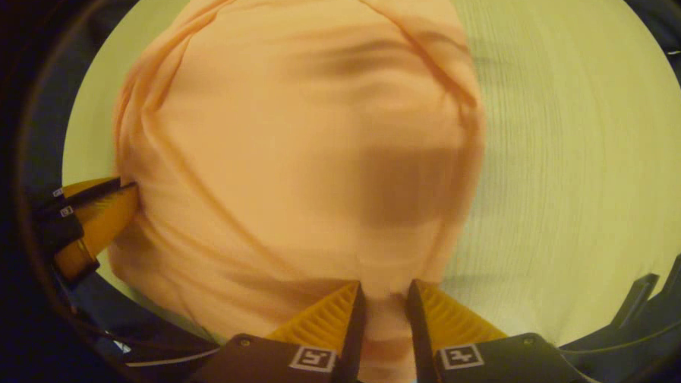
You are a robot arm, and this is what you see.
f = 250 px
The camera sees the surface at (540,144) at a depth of 11 cm.
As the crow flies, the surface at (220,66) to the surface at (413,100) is 13 cm.
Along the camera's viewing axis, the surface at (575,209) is 10 cm out.
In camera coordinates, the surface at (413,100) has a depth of 11 cm.
